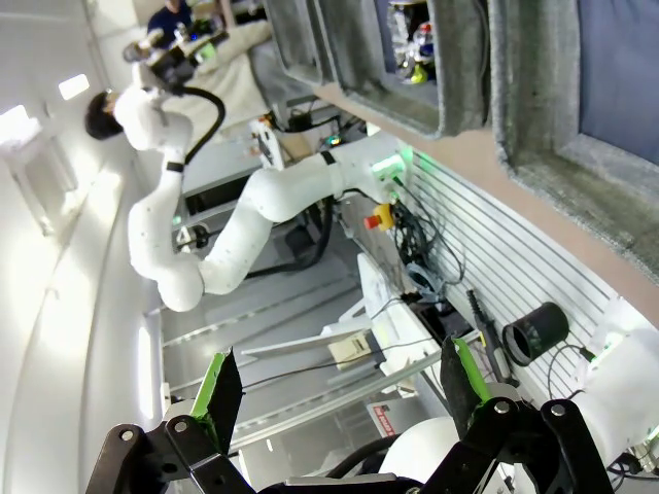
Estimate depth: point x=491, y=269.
Roughly 74 cm.
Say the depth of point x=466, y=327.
Roughly 98 cm.
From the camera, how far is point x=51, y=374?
Roughly 165 cm.
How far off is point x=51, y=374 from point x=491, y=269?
Roughly 222 cm.
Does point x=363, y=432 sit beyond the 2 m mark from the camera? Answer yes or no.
Yes.
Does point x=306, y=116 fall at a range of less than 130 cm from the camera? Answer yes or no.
No.
